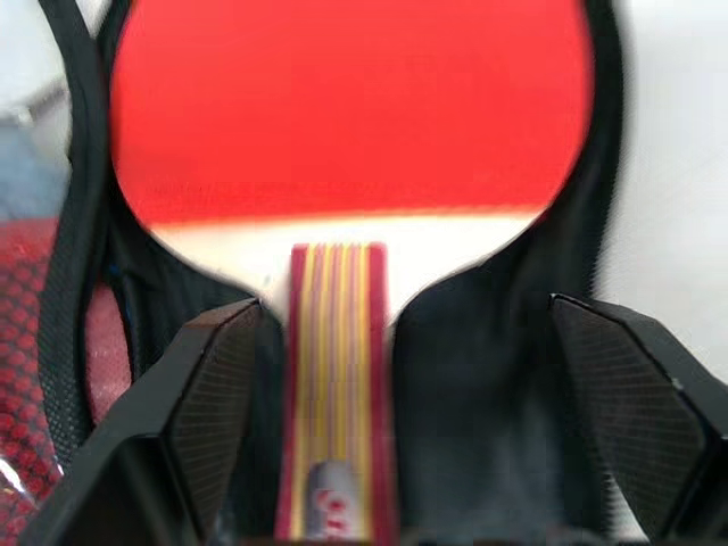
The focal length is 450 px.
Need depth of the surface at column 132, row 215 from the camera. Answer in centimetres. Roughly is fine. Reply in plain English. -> 14 cm from the camera.
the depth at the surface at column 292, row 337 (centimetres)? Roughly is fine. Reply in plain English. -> Close to 12 cm.
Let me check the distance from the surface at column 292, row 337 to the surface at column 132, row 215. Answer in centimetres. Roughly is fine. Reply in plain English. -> They're about 7 cm apart.
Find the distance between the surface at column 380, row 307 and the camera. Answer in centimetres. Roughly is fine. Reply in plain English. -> About 12 cm.
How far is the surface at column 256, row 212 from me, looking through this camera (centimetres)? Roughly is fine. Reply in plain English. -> 13 cm from the camera.
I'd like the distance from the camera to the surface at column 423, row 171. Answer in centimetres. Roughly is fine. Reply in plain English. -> 13 cm.
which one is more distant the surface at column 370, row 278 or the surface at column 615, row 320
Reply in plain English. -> The surface at column 370, row 278, by depth.
